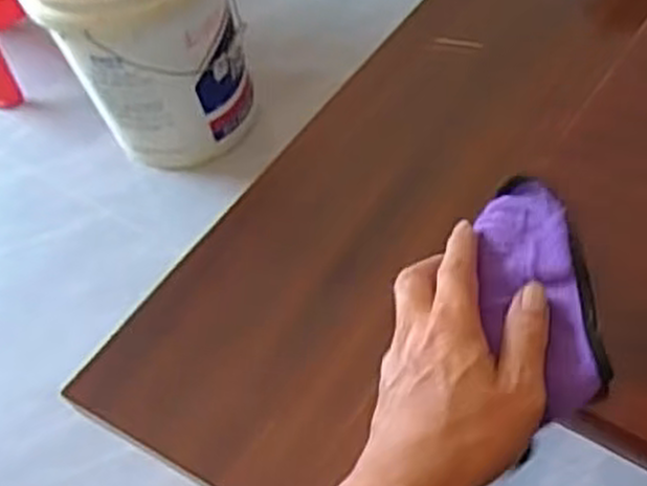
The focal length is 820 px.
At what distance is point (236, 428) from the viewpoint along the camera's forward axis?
0.77m

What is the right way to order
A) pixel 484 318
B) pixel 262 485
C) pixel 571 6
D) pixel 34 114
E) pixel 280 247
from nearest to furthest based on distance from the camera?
1. pixel 484 318
2. pixel 262 485
3. pixel 280 247
4. pixel 571 6
5. pixel 34 114

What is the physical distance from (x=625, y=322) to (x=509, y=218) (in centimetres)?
9.2

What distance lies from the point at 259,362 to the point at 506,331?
41.3 centimetres

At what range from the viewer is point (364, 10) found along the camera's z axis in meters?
1.84

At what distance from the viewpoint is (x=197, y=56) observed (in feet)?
4.74

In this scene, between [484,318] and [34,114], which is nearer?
[484,318]

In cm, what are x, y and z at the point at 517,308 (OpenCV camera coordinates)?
(10.2, 3.4, 42.4)

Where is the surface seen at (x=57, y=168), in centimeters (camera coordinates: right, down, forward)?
(-49.5, -13.6, 170.5)

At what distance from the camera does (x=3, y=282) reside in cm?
142.5

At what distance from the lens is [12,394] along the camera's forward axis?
1279 mm

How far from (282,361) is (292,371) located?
1.5cm

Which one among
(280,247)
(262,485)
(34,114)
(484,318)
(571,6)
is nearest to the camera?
(484,318)

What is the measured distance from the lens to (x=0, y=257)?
1.48 meters

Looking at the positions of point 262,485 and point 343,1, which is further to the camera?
point 343,1

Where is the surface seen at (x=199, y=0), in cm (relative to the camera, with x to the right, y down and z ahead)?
(-18.7, -38.0, 140.3)

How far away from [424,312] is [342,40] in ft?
4.74

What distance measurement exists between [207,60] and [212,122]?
0.12 m

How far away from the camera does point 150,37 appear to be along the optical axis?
4.451 ft

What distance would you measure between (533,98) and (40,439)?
85.2cm

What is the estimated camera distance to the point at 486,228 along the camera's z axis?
48.2cm

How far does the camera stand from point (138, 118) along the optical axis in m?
1.51

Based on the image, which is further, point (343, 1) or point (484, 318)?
point (343, 1)
